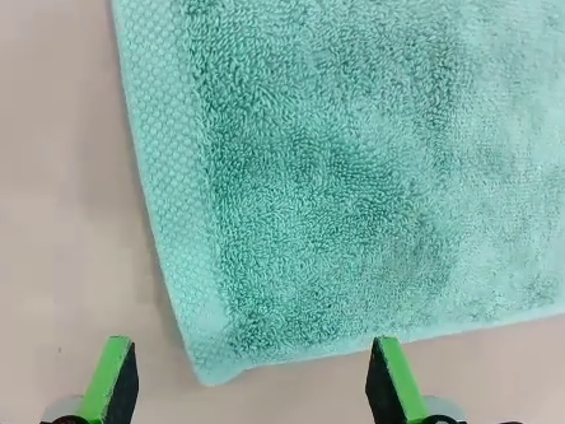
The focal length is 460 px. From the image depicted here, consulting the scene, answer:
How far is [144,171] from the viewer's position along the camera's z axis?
0.136 metres

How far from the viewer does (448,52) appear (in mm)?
136

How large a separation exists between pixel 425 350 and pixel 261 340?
0.241 ft

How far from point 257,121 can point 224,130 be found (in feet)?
0.033

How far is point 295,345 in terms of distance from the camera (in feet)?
0.566

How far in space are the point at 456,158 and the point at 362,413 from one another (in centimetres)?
12.2

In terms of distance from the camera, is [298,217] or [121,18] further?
[298,217]

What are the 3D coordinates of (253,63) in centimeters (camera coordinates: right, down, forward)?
(-0.8, -4.3, 12.8)

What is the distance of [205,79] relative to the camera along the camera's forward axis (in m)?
0.129

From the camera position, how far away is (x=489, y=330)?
18.9cm

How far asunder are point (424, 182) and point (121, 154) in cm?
9.9

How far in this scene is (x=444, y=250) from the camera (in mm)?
165

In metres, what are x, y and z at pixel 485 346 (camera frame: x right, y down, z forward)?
(0.095, 0.061, 0.194)

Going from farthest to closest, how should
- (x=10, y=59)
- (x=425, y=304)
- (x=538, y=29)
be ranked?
(x=425, y=304) > (x=538, y=29) > (x=10, y=59)

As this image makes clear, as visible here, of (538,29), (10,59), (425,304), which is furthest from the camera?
(425,304)

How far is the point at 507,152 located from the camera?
0.154 m

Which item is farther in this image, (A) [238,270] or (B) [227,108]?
(A) [238,270]

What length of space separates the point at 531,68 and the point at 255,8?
0.098 metres

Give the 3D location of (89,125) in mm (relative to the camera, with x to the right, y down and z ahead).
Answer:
(-57, -26, 128)

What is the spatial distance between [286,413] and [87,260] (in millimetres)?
109

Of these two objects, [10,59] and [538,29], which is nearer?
[10,59]

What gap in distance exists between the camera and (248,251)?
0.502ft

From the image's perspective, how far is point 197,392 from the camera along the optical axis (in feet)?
0.585
